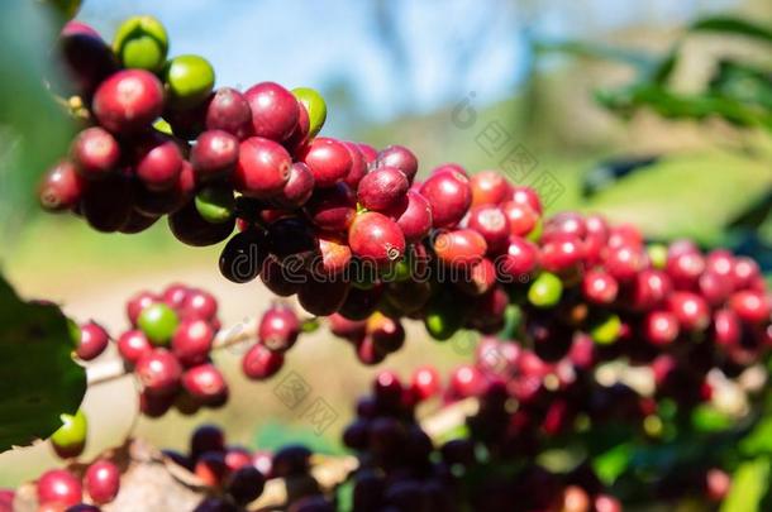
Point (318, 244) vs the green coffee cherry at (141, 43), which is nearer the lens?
green coffee cherry at (141, 43)
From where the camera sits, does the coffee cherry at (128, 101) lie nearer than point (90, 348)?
yes
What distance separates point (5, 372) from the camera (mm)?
322
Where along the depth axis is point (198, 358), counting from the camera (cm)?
43.5
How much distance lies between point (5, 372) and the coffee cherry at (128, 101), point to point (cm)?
8.0
